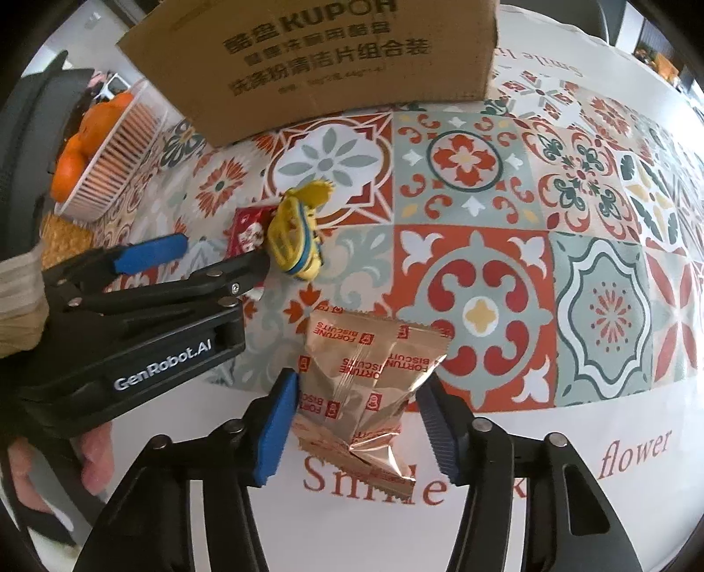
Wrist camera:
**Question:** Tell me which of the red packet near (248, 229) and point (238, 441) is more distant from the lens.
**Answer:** the red packet near (248, 229)

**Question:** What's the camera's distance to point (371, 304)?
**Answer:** 14.2cm

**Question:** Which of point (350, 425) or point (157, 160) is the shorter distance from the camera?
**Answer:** point (350, 425)

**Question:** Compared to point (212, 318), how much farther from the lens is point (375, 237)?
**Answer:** 6.8cm

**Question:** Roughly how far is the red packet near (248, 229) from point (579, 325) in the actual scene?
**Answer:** 19.9cm

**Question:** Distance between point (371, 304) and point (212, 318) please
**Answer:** 8.3cm

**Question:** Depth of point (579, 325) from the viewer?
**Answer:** 11.3cm

